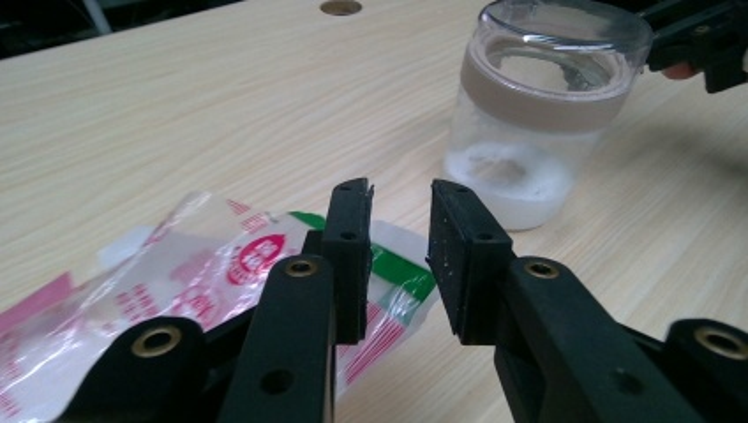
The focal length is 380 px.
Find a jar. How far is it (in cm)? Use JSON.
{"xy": [540, 133], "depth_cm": 18.0}
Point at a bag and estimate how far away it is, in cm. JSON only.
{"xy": [179, 272], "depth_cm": 16.1}
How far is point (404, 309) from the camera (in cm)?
13.6
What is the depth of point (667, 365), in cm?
6.1
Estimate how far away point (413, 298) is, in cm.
13.7
